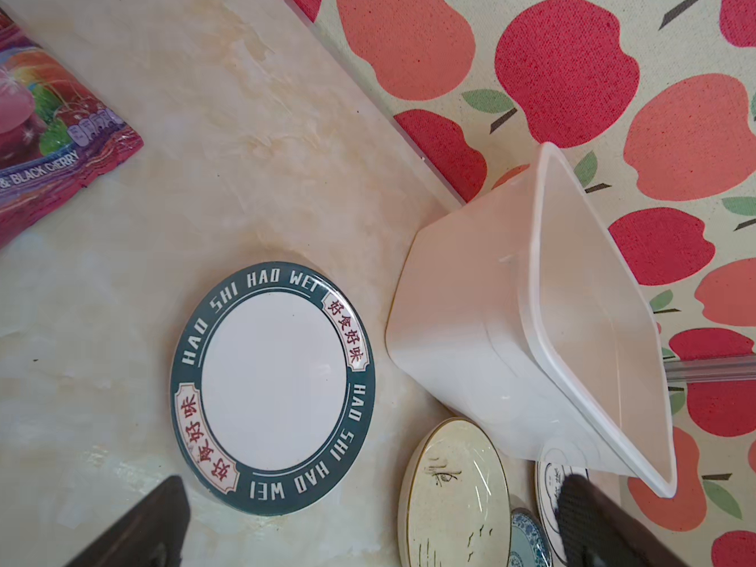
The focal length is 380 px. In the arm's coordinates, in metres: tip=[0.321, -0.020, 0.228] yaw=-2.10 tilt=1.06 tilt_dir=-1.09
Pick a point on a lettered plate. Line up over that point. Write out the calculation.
Lettered plate: pixel (271, 368)
Going straight down, the gripper lands at: (143, 454)
Error right in the picture: about 0.081 m
Error up in the picture: about 0.056 m
Picture right, in the arm's axes = (cos(yaw), sin(yaw)) = (cos(-2.10), sin(-2.10)) = (-0.505, -0.863)
Picture up, in the arm's axes = (-sin(yaw), cos(yaw)) = (0.863, -0.505)
Move = error right * picture right + error up * picture up = 0.081 * (-0.505, -0.863) + 0.056 * (0.863, -0.505) = (0.007, -0.098) m
New position = tip + move = (0.321, -0.020) + (0.007, -0.098) = (0.328, -0.118) m
Distance to move = sqrt(0.007^2 + (-0.098)^2) = 0.098 m
Lined up before the move (within 0.02 m)? 0.098 >= 0.02, so no
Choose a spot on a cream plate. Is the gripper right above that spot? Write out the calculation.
Cream plate: pixel (453, 503)
Going straight down, the gripper lands at: (143, 454)
Error right in the picture: about 0.308 m
Error up in the picture: about -0.056 m
Picture right, in the arm's axes = (cos(yaw), sin(yaw)) = (cos(-2.10), sin(-2.10)) = (-0.505, -0.863)
Picture up, in the arm's axes = (-sin(yaw), cos(yaw)) = (0.863, -0.505)
Move = error right * picture right + error up * picture up = 0.308 * (-0.505, -0.863) + (-0.056) * (0.863, -0.505) = (-0.204, -0.238) m
New position = tip + move = (0.321, -0.020) + (-0.204, -0.238) = (0.117, -0.258) m
Distance to move = sqrt((-0.204)^2 + (-0.238)^2) = 0.313 m
Lined up (within 0.02 m)? 0.313 >= 0.02, so no
